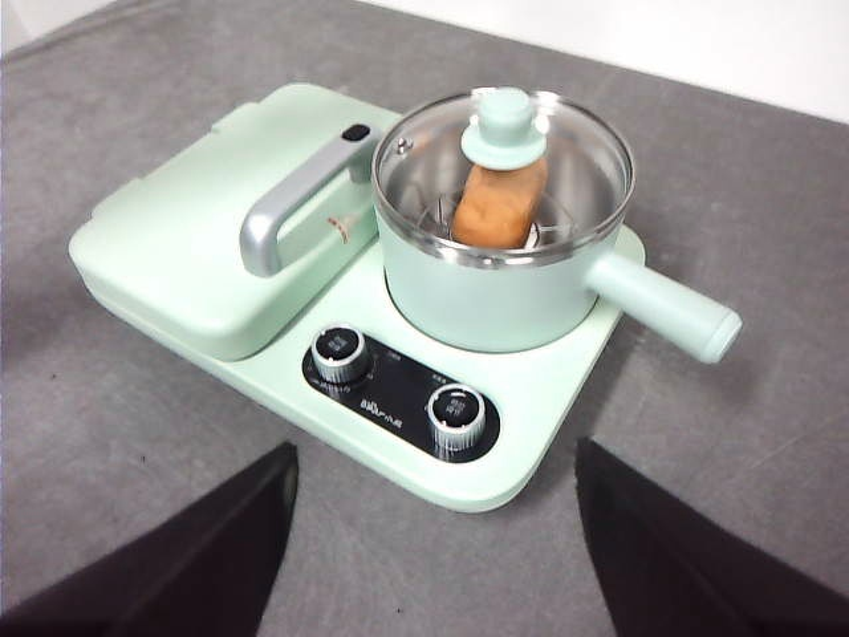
1. Along the approach axis only, how far from the fingertips to the chrome handle located at (346, 151) in centimetres? Roughly is fine. Reply in plain English.
Depth-wise, along the approach, the chrome handle located at (346, 151) lies in front of the fingers by 31 cm.
2. Where does the chrome handle located at (346, 151) sit laterally compared with the fingertips in centimetres? Roughly is fine. Reply in plain English.
Seen from the wrist camera, the chrome handle located at (346, 151) is offset from the fingertips by 6 cm left.
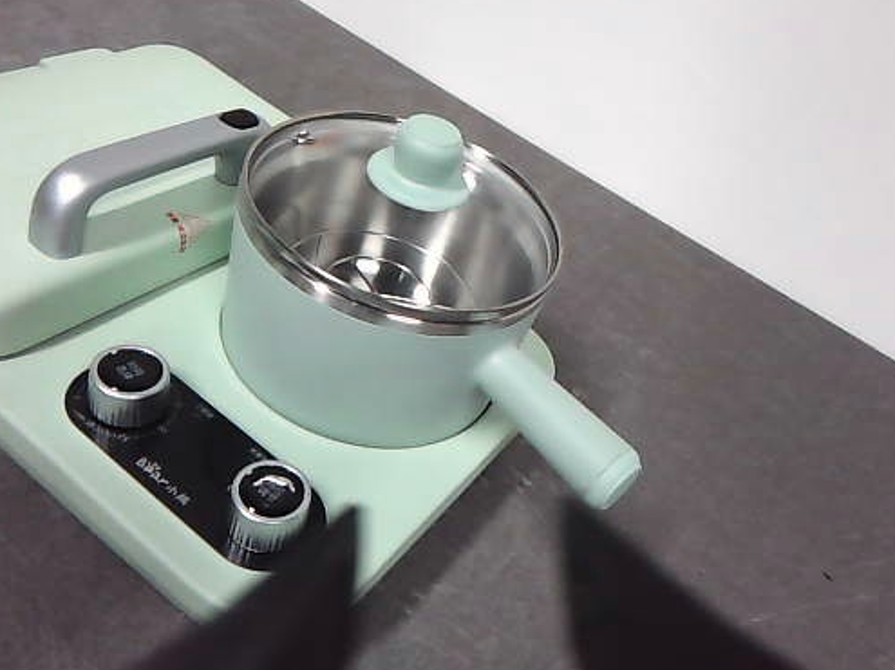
3. Along the approach axis only, how far from the fingertips to the chrome handle in centimetres? Roughly is fine. Reply in plain English.
Depth-wise, along the approach, the chrome handle lies in front of the fingers by 26 cm.
4. Where does the chrome handle sit laterally compared with the fingertips in centimetres? Roughly is fine. Reply in plain English.
Seen from the wrist camera, the chrome handle is offset from the fingertips by 16 cm left.
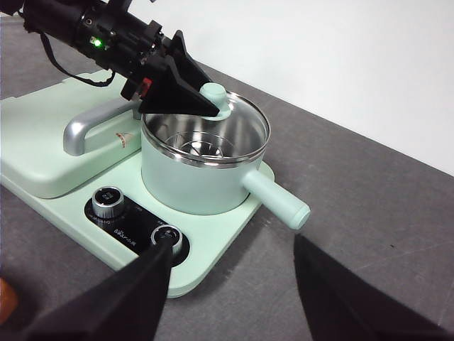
5. Along the approach axis only, how far from the fingertips to the lid located at (229, 138) in centimetres? Roughly is fine. Reply in plain English.
Depth-wise, along the approach, the lid located at (229, 138) lies in front of the fingers by 32 cm.
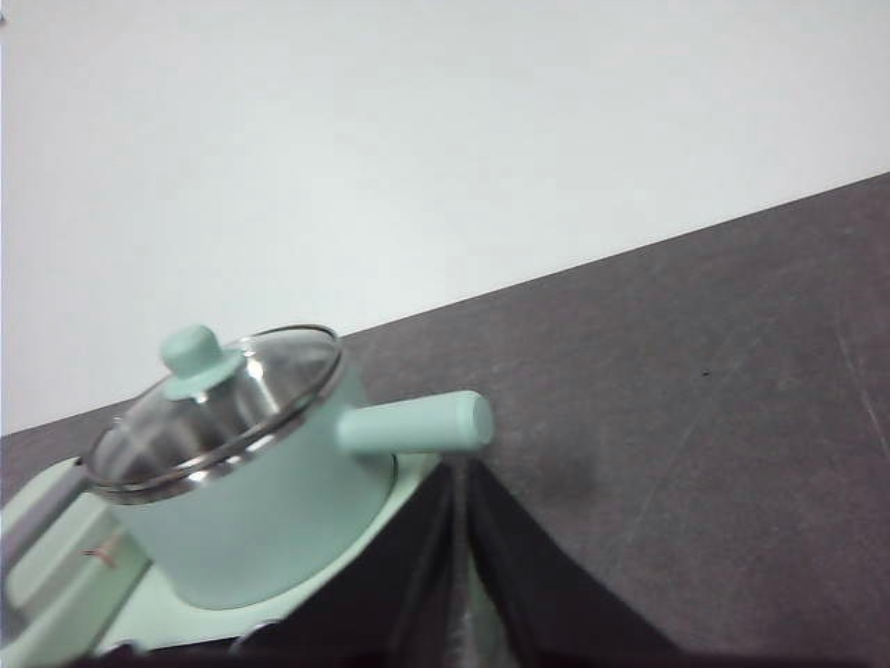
6. Along the approach axis only, how far from the fingertips to the lid in centimetres? Roughly is fine. Reply in plain English.
Depth-wise, along the approach, the lid lies in front of the fingers by 19 cm.
